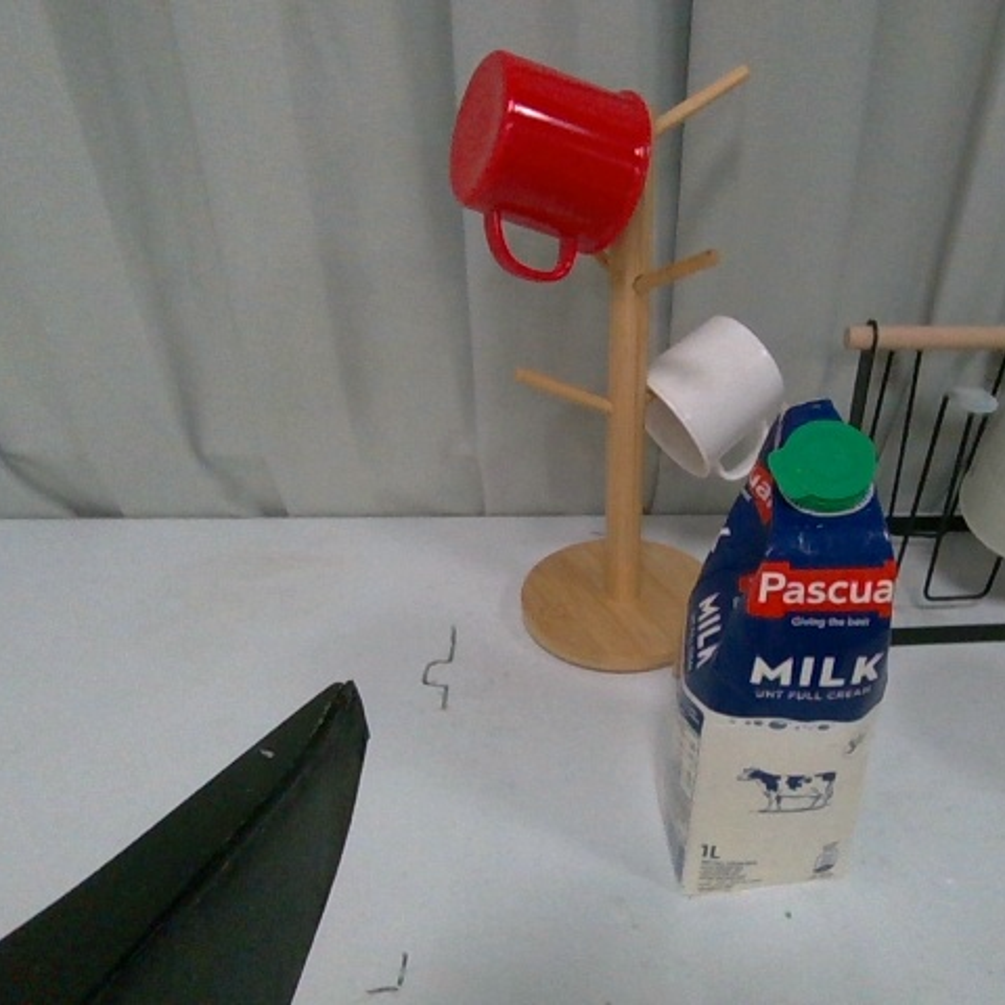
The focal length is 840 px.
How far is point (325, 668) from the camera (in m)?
0.49
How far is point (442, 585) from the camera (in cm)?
55.8
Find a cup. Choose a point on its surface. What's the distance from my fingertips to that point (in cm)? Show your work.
Where the fingertips would meet: pixel (689, 691), depth ≈ 10.2 cm
Cup: pixel (553, 147), depth ≈ 34.4 cm
Forward = object depth − fingertip depth = 34.4 − 10.2 = 24.2 cm
Right of the fingertips ≈ -3.4 cm
Down from the fingertips ≈ -17.3 cm
Distance = √(forward² + right² + down²) = √(24.2² + (-3.4)² + (-17.3)²) = 29.9 cm
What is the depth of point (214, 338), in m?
0.53
